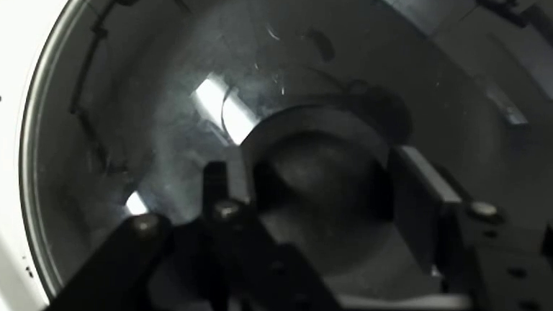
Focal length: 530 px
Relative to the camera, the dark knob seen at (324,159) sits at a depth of 17.1 centimetres.
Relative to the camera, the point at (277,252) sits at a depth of 10.4 centimetres.
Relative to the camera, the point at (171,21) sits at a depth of 24.5 centimetres.
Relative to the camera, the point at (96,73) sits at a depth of 24.0 centimetres.
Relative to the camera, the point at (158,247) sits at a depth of 10.9 centimetres.
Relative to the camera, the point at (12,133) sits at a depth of 33.8 centimetres.
